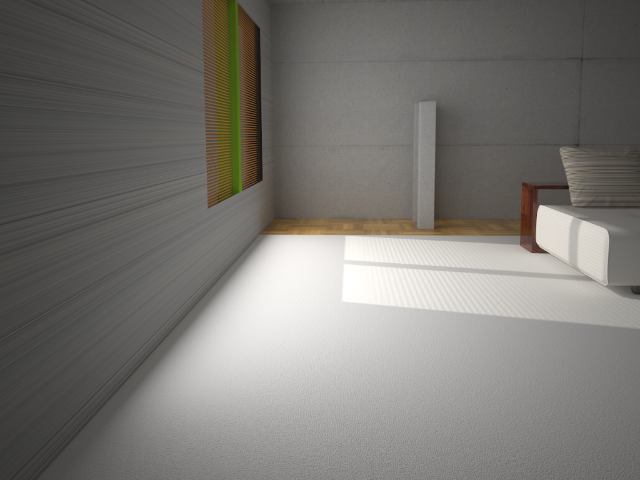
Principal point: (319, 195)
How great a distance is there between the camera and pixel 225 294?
437 centimetres

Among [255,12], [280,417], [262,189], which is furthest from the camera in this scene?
[262,189]

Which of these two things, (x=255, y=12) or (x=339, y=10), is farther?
(x=339, y=10)

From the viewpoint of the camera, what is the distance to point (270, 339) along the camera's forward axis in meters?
3.40

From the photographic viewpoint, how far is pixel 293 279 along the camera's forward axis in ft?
15.8

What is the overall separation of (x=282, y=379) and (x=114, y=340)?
86 centimetres

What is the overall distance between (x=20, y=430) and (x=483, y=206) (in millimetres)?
7177

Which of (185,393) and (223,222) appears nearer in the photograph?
(185,393)

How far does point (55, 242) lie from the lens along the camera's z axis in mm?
2156

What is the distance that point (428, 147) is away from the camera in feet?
23.6

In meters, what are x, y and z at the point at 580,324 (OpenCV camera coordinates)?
(1.72, 0.85, 3.64)

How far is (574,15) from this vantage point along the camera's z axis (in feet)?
25.7

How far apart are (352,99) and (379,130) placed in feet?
2.01

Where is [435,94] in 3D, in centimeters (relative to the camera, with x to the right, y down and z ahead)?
(169, -148, 804)

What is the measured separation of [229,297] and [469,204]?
4.91m

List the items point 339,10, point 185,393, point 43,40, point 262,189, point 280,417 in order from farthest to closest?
1. point 339,10
2. point 262,189
3. point 185,393
4. point 280,417
5. point 43,40

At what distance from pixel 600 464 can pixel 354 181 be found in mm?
6293

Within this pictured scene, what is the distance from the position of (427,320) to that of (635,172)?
124 inches

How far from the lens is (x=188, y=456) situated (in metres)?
2.17

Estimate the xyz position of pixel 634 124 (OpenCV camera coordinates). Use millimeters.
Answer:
(4519, -1021, 7934)

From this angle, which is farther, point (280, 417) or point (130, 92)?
point (130, 92)

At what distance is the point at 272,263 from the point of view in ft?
17.8

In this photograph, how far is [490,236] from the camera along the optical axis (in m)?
6.78
